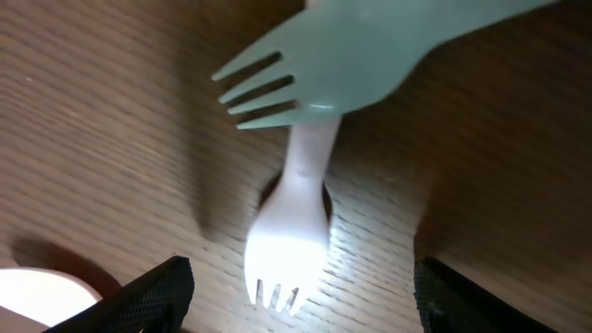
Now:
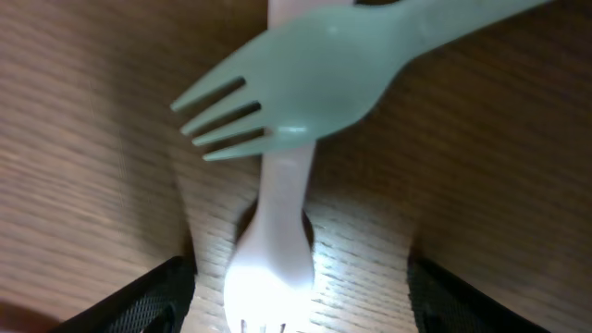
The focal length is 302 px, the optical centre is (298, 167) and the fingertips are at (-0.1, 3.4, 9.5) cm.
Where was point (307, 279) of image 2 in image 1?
[322, 248]
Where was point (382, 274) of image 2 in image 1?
[393, 252]
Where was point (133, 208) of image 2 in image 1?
[169, 168]
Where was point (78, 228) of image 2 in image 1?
[120, 183]
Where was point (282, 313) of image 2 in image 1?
[296, 275]
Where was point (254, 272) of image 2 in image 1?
[274, 236]
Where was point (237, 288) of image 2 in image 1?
[257, 250]
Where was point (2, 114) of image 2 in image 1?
[67, 75]
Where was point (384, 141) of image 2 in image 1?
[405, 122]
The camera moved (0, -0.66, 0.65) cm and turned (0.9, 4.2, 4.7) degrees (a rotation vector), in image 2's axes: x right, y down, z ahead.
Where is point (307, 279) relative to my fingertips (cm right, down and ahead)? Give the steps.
Match in image 1: (322, 248)
Lens distortion: small
With the camera's turn undone = (322, 248) rotated by (-0.9, -4.2, -4.7) degrees = (307, 251)
Parallax in y = 251 − 279 = -28 px
Pixels from centre = 251 − 167 = 84 px
Depth = (focal length × move down − pixels from centre × move ahead) ÷ parallax = (302 × (-0.66) − 84 × 0.65) ÷ (-28) = (-199.32 − 54.6) ÷ (-28) = -253.92 ÷ (-28) = 9.1 cm
Right of the camera = (x − centre x) × depth ÷ focal length = (307 − 298) × 9.1 ÷ 302 = 0.3 cm
Down from the camera = (y − centre y) × depth ÷ focal length = (279 − 167) × 9.1 ÷ 302 = 3.4 cm
From the fingertips = (right, down, depth) − fingertips = (0.3, 3.4, 9.1) − (-0.1, 3.4, 9.5) = (0.4, 0.0, -0.4) cm
Would closing now pinch that exact spot? yes
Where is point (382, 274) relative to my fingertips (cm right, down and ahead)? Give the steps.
Match in image 1: (393, 252)
Lens distortion: small
With the camera's turn undone = (393, 252) rotated by (-0.9, -4.2, -4.7) degrees = (376, 248)
Parallax in y = 248 − 274 = -26 px
Pixels from centre = 248 − 167 = 81 px
Depth = (focal length × move down − pixels from centre × move ahead) ÷ parallax = (302 × (-0.66) − 81 × 0.65) ÷ (-26) = (-199.32 − 52.65) ÷ (-26) = -251.97 ÷ (-26) = 9.7 cm
Right of the camera = (x − centre x) × depth ÷ focal length = (382 − 298) × 9.7 ÷ 302 = 2.7 cm
Down from the camera = (y − centre y) × depth ÷ focal length = (274 − 167) × 9.7 ÷ 302 = 3.4 cm
From the fingertips = (right, down, depth) − fingertips = (2.7, 3.4, 9.7) − (-0.1, 3.4, 9.5) = (2.8, 0.0, 0.2) cm
Would closing now pinch that exact spot? maybe
